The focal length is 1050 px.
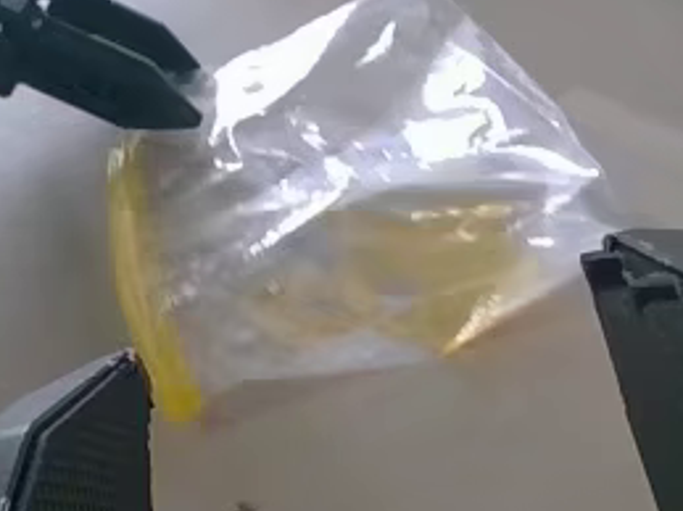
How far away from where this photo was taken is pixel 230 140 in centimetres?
39.9

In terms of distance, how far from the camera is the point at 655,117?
16.50 inches

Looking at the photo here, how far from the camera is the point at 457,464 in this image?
0.298m

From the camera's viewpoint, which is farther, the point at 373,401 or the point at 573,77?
the point at 573,77

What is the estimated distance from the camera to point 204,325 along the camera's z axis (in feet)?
1.081

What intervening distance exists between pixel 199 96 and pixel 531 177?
5.45 inches

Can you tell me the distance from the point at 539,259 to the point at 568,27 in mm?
190

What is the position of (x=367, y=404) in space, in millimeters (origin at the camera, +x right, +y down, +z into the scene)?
(8, 45, 316)

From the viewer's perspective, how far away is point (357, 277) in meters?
0.340

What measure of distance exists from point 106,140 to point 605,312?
1.197ft

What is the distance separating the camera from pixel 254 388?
0.319 meters

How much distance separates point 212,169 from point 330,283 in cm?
7.8

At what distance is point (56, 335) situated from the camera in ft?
1.116

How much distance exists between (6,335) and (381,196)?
13.4 centimetres

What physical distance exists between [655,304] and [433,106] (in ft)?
1.082

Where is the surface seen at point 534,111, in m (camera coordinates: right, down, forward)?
(0.073, -0.055, 0.400)

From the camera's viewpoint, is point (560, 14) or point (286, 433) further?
point (560, 14)

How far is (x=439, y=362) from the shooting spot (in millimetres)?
320

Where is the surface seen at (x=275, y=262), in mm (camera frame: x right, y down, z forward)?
(-22, 2, 345)

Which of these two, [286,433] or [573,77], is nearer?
[286,433]

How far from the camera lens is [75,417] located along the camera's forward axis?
8.3 centimetres
